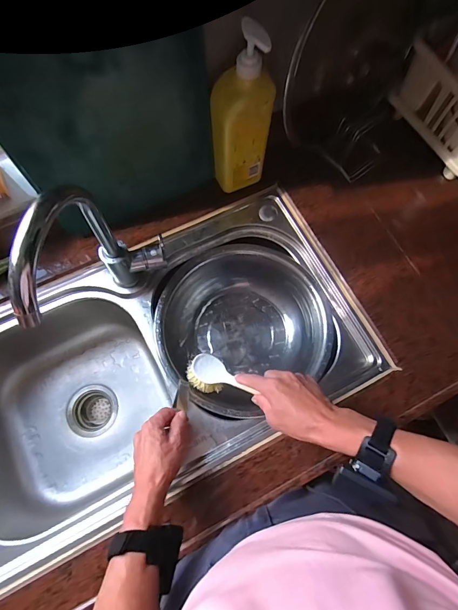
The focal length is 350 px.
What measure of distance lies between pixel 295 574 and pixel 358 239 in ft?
1.844

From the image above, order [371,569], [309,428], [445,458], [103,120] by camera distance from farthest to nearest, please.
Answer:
[103,120]
[309,428]
[445,458]
[371,569]

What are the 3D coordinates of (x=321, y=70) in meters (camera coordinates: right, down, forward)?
(0.144, -0.365, 0.543)

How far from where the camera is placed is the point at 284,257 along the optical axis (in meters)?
0.690

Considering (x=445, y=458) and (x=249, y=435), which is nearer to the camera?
(x=445, y=458)

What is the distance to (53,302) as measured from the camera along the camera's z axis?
0.630 m

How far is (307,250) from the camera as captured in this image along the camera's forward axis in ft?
2.226

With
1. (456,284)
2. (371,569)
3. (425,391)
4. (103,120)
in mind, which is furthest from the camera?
(456,284)

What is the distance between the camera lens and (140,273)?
2.119 feet

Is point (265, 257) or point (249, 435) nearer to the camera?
point (249, 435)

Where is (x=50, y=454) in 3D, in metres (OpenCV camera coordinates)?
(-0.378, 0.317, 0.738)

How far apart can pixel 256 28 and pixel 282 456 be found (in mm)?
601

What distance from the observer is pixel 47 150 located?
1.602ft

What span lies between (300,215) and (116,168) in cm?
34.8

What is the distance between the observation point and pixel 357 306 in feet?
2.074

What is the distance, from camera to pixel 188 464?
22.69 inches

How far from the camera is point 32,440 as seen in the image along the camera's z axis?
74.1 cm

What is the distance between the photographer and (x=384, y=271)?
0.650 m

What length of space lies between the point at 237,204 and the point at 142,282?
0.248m

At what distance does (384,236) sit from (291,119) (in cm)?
28.2

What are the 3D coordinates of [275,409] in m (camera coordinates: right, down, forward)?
(0.062, 0.138, 0.458)

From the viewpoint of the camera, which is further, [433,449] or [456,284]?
[456,284]

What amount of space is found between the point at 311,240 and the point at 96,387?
1.850 ft
